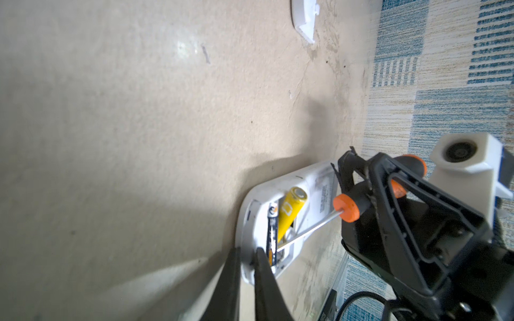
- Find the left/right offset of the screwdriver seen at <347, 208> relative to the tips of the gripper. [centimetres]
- 7.3 cm to the right
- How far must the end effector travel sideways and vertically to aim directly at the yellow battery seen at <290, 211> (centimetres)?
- 2.7 cm to the right; 1.3 cm up
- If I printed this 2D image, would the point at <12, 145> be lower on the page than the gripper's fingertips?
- no
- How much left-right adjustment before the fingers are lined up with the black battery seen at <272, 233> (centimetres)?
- 1.5 cm to the right
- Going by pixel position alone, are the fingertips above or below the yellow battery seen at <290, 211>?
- below
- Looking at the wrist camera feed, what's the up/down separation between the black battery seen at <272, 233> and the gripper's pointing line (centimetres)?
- 0.7 cm up
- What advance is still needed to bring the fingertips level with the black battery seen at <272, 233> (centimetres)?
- roughly 0.9 cm
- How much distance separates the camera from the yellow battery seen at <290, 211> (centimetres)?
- roughly 10.5 cm
